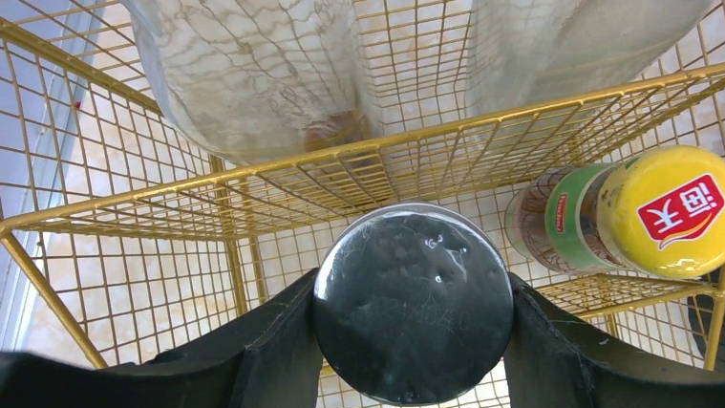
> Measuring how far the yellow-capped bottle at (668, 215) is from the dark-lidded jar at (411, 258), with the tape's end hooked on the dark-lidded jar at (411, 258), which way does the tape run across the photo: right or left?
Right.
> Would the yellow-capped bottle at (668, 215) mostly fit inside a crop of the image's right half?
Yes.
